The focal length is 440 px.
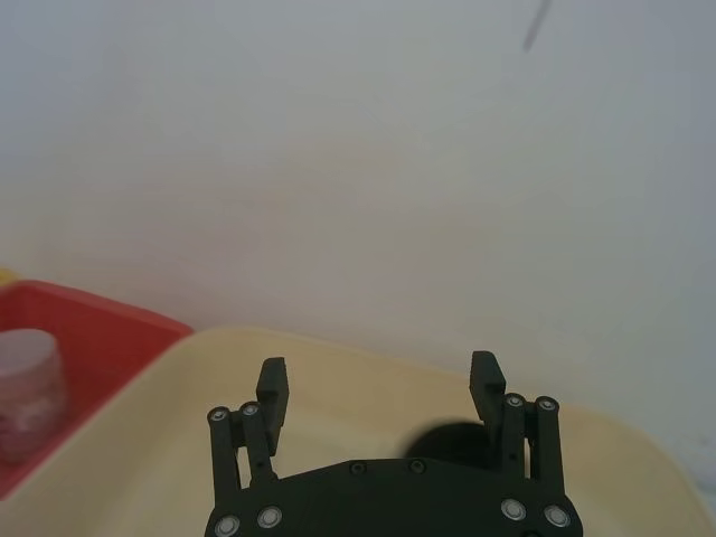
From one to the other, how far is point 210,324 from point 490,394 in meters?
0.37

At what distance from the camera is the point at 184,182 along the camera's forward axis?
1.315 ft

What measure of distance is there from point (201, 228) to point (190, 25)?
171mm

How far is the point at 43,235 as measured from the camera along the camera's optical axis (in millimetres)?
467

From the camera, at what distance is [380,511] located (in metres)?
0.10

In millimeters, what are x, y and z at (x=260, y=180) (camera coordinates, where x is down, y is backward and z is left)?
(-75, -382, 85)

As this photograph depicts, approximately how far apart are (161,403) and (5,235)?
0.32m

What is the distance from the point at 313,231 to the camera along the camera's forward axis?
15.30 inches

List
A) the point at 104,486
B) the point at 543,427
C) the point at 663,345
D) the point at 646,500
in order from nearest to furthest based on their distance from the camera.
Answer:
the point at 543,427 → the point at 104,486 → the point at 646,500 → the point at 663,345

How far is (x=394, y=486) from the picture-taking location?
0.10m

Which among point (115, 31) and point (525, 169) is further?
point (115, 31)

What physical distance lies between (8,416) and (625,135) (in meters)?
0.46

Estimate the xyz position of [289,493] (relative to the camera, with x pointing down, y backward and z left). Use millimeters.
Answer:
(54, -104, 16)

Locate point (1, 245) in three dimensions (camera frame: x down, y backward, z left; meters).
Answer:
(-0.025, -0.487, 0.398)

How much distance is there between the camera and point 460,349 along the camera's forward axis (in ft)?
1.31

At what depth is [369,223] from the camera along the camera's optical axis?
1.225 ft

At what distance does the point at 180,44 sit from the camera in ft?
1.15

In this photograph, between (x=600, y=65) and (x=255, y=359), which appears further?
(x=255, y=359)

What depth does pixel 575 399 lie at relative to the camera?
15.32 inches

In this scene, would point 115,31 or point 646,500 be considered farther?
point 115,31

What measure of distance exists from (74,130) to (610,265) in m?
0.48

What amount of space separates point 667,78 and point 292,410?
14.47 inches

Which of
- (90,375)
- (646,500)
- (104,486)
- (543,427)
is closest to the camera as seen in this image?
(543,427)
